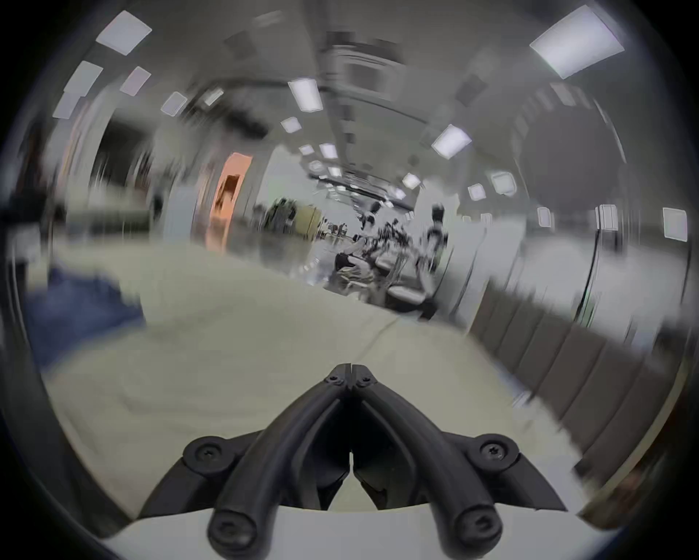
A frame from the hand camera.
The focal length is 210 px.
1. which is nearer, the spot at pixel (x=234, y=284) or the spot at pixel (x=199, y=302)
the spot at pixel (x=199, y=302)
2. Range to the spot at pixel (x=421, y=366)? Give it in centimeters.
54.7 cm
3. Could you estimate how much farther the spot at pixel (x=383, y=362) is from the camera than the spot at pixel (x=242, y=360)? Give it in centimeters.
12.7 cm
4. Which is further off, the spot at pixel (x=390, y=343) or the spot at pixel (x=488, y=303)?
the spot at pixel (x=488, y=303)
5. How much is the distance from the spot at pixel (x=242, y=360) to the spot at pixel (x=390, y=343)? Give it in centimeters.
45.6 cm
